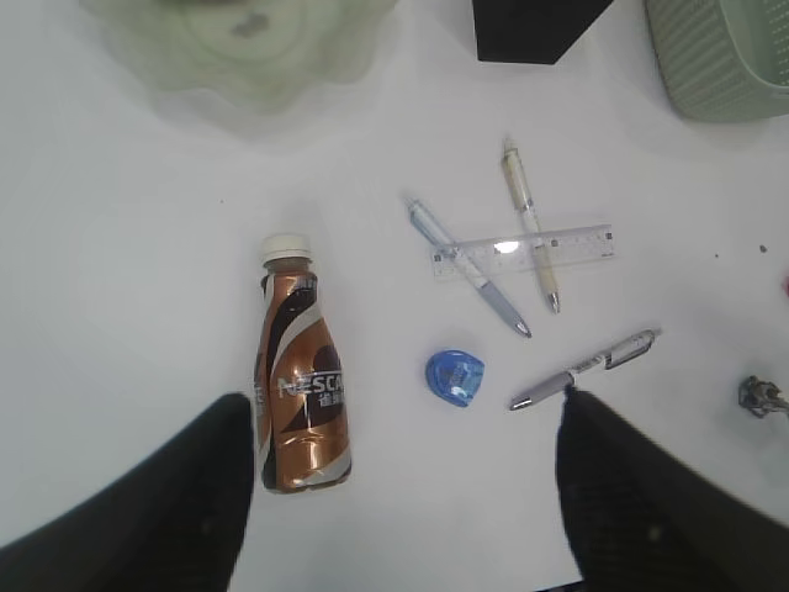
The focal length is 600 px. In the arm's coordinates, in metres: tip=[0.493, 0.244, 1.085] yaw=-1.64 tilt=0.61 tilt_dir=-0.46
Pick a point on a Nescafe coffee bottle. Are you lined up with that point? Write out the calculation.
Nescafe coffee bottle: pixel (300, 394)
Going straight down, the gripper lands at: (289, 403)
Offset right in the image ≈ 0.007 m
Offset up in the image ≈ 0.005 m
Image right, in the arm's axes = (cos(yaw), sin(yaw)) = (cos(-1.64), sin(-1.64)) = (-0.069, -0.998)
Image up, in the arm's axes = (-sin(yaw), cos(yaw)) = (0.998, -0.069)
Move = offset right · image right + offset up · image up = 0.007 · (-0.069, -0.998) + 0.005 · (0.998, -0.069) = (0.005, -0.007) m
New position = tip + move = (0.493, 0.244) + (0.005, -0.007) = (0.498, 0.237) m
Length of the move = √(0.005² + (-0.007)²) = 0.009 m
Lined up (within 0.02 m)? 0.009 < 0.02, so yes
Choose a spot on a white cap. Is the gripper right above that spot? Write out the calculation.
White cap: pixel (280, 246)
Going straight down, the gripper lands at: (289, 403)
Offset right in the image ≈ -0.009 m
Offset up in the image ≈ 0.102 m
Image right, in the arm's axes = (cos(yaw), sin(yaw)) = (cos(-1.64), sin(-1.64)) = (-0.069, -0.998)
Image up, in the arm's axes = (-sin(yaw), cos(yaw)) = (0.998, -0.069)
Move = offset right · image right + offset up · image up = -0.009 · (-0.069, -0.998) + 0.102 · (0.998, -0.069) = (0.102, 0.002) m
New position = tip + move = (0.493, 0.244) + (0.102, 0.002) = (0.595, 0.246) m
Length of the move = √(0.102² + 0.002²) = 0.102 m
Lined up (within 0.02 m)? 0.102 ≥ 0.02, so no
